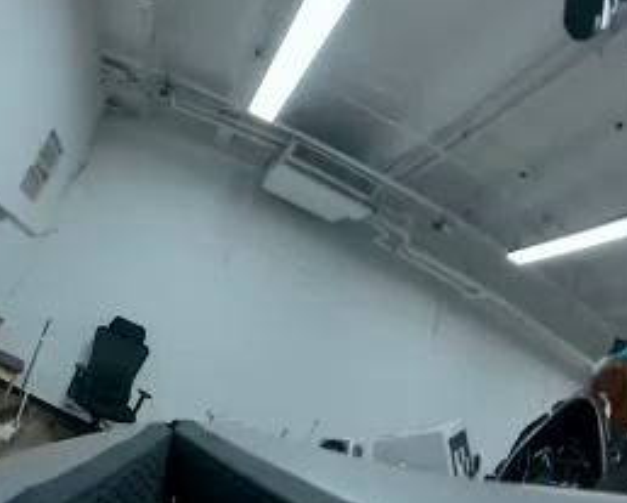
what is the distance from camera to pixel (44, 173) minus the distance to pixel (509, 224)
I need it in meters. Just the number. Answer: -1.53
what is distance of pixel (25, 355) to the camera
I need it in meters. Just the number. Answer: 2.35
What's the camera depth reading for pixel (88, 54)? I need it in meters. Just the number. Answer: 2.18
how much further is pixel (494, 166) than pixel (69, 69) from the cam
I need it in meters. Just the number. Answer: 1.13
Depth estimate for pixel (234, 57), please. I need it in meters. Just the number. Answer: 2.57
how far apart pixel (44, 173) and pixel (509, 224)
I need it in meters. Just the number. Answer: 4.29
